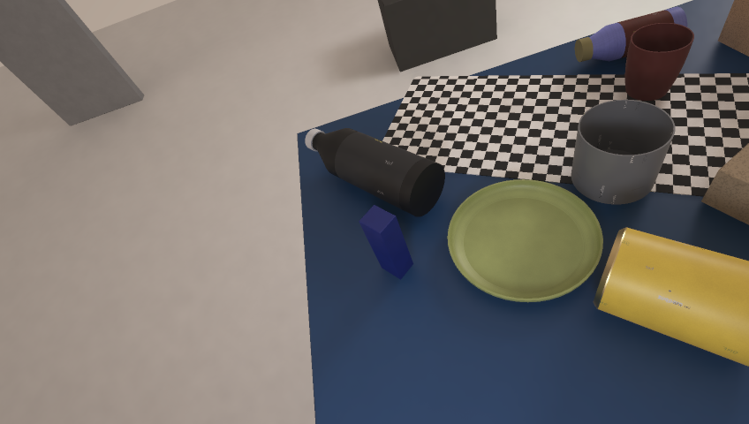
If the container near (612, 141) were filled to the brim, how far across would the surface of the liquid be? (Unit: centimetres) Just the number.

8

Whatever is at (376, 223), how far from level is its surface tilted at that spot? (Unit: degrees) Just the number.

1

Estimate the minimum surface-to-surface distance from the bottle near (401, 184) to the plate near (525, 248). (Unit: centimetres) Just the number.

3

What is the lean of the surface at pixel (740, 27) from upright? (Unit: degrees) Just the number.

0

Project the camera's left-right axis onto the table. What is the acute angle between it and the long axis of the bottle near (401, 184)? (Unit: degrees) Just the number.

41

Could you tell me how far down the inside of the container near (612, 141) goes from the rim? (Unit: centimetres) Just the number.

7

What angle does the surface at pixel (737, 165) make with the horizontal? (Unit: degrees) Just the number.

0

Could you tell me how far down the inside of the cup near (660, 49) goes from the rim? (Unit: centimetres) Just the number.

7

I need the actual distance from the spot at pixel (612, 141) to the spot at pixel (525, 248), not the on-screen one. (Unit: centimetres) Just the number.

17

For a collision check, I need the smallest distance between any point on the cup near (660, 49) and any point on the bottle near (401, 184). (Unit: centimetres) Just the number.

26

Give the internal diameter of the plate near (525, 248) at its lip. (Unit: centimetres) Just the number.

14

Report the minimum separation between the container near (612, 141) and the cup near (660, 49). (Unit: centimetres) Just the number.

9

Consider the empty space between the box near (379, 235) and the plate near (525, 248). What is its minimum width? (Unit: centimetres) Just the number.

4

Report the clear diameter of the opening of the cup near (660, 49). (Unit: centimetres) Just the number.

6

